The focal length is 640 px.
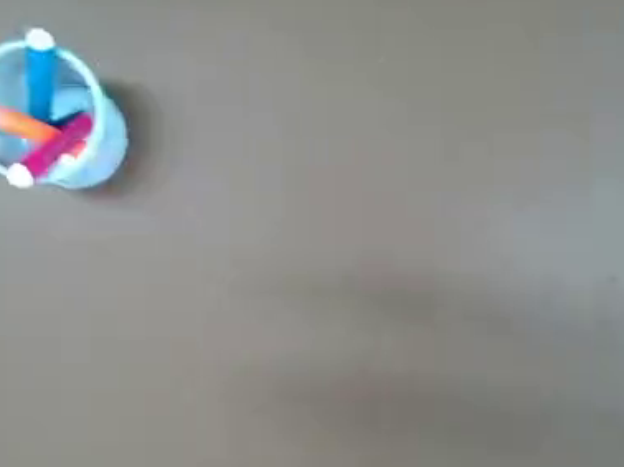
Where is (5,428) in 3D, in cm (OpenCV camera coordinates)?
(-25.8, 16.4, 51.9)

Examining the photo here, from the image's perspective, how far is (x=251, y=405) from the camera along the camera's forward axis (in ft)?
1.756

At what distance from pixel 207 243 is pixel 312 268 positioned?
90 mm

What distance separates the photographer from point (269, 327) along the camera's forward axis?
536 mm

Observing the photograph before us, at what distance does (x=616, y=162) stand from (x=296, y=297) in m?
0.296

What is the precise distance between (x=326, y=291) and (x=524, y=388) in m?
0.196

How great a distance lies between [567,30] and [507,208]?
0.502 ft

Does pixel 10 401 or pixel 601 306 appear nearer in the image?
pixel 10 401

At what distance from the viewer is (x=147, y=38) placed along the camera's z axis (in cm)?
52.4

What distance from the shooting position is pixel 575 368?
557 mm

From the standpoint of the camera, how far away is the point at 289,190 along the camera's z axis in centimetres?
53.5

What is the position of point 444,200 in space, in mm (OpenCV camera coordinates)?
(111, -26, 545)

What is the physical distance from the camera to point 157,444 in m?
0.529

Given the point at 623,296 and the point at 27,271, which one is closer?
the point at 27,271

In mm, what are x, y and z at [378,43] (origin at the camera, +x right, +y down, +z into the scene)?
(54, -152, 539)

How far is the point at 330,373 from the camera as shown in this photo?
540mm

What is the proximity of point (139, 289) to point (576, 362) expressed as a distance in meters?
0.384

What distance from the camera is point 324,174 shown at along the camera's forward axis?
1.761ft

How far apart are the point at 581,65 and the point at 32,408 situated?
0.542 meters

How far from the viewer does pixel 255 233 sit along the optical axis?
0.533 meters
